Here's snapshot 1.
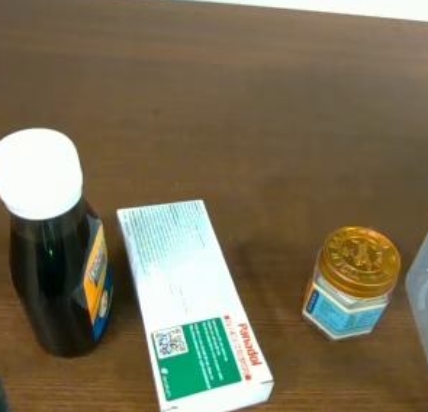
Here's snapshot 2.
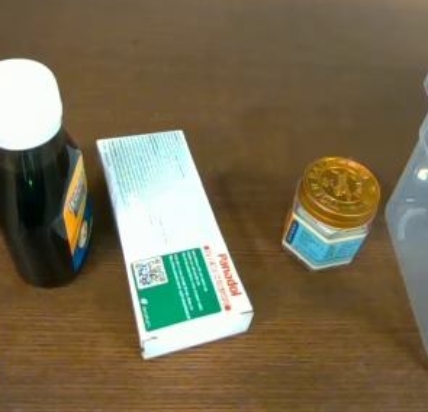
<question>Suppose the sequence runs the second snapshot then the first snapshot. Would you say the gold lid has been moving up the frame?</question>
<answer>no</answer>
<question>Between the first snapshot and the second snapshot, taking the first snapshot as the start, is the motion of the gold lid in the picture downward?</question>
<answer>no</answer>
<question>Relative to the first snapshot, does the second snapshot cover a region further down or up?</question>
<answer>down</answer>
